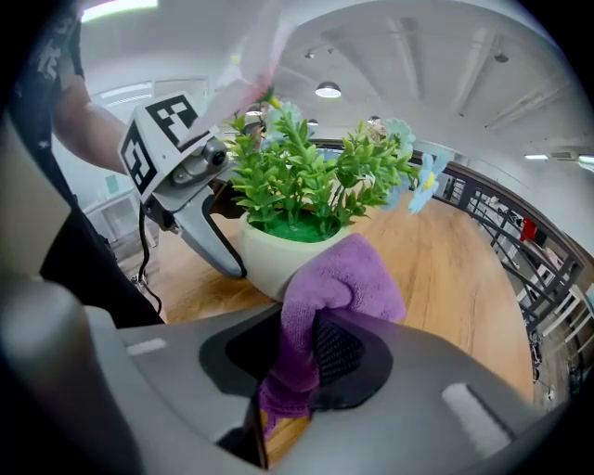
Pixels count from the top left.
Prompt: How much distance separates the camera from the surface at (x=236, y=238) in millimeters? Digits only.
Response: 230

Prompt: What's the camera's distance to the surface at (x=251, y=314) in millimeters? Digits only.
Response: 76

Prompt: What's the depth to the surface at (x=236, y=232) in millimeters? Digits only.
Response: 245

